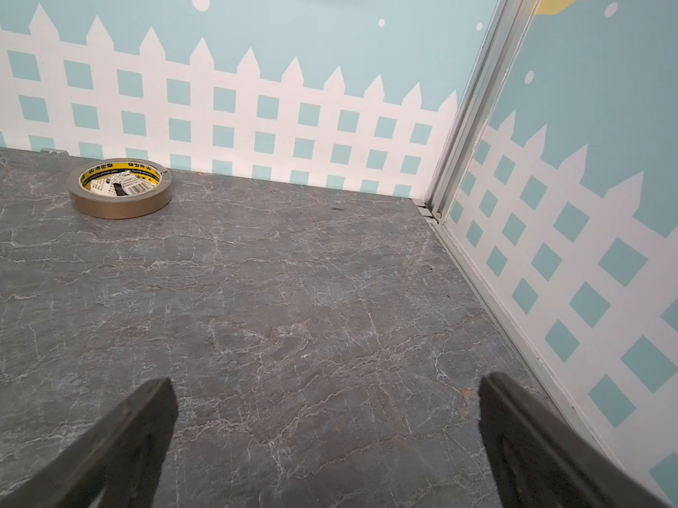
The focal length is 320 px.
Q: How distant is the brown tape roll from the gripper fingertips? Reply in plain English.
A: Straight-line range from the fingertips to the brown tape roll: 34.1 cm.
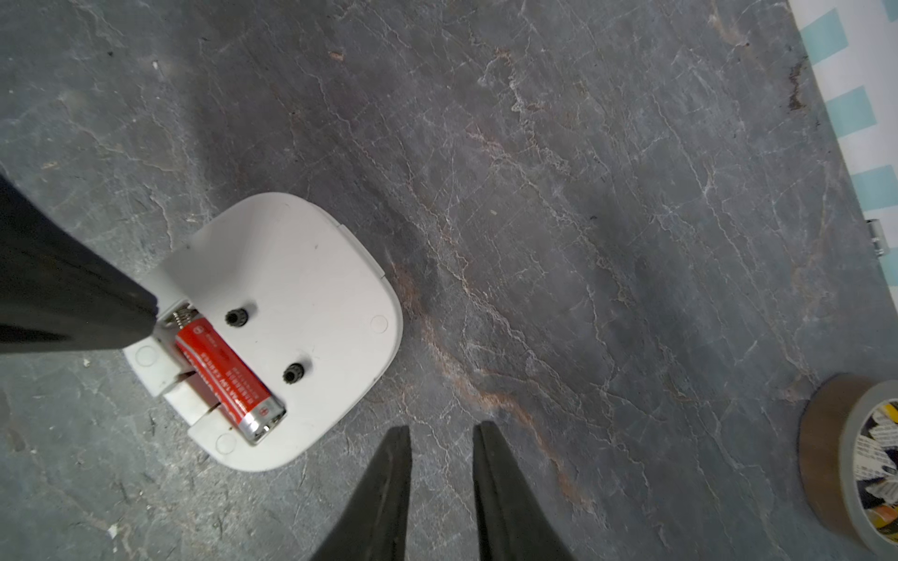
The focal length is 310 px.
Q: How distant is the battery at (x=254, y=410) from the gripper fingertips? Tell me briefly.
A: Straight-line range from the fingertips to the battery: 7.8 cm.
